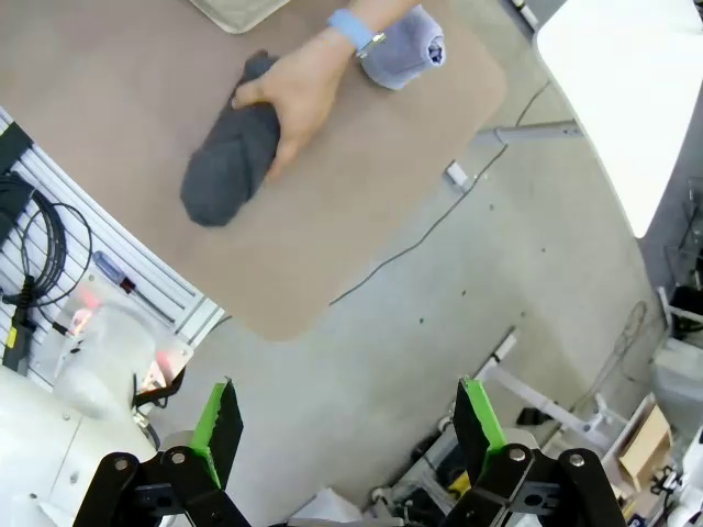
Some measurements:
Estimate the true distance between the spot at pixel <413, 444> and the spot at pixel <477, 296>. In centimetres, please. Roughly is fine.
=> around 81 centimetres
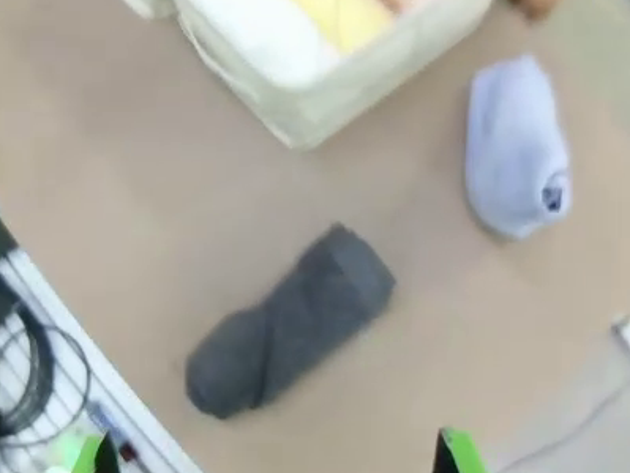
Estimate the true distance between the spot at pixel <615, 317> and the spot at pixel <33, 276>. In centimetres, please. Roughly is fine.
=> around 71 centimetres
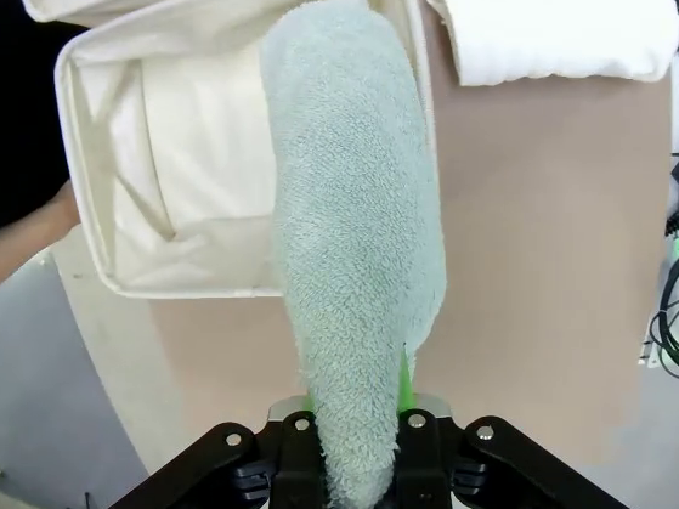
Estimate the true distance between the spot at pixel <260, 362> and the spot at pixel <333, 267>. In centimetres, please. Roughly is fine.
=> around 40 centimetres
